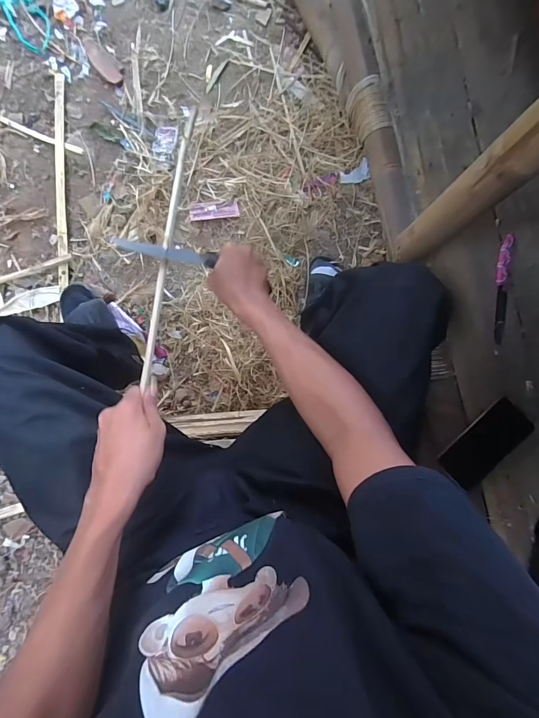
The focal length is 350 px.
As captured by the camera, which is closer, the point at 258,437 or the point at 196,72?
the point at 258,437

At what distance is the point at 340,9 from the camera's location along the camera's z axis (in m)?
0.705

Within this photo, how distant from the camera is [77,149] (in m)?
0.902

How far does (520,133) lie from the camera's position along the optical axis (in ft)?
1.119

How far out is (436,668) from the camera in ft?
0.530

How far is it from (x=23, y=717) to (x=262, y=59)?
1259 mm

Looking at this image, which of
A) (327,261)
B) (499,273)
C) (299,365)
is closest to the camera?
(299,365)

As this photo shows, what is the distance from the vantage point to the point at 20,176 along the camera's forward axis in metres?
0.906

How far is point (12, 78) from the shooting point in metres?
0.917

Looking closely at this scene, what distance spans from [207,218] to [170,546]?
2.507 ft

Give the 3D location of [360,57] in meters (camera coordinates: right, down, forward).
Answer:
(0.174, -0.580, 0.668)

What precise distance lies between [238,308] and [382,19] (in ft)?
2.095

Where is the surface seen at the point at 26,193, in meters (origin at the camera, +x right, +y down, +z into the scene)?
(-0.630, -0.431, 0.903)

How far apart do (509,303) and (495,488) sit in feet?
1.060

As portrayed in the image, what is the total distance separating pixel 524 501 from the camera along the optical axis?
0.586 metres

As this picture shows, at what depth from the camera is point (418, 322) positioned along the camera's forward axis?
1.259ft

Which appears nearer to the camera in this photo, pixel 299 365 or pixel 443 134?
pixel 299 365

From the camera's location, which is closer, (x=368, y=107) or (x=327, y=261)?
(x=368, y=107)

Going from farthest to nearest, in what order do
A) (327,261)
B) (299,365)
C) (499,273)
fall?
(327,261) > (499,273) > (299,365)

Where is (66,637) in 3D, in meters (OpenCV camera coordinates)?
(-0.169, 0.232, 0.290)

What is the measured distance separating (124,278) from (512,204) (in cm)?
85.5

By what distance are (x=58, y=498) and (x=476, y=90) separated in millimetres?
937

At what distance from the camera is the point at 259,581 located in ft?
0.919
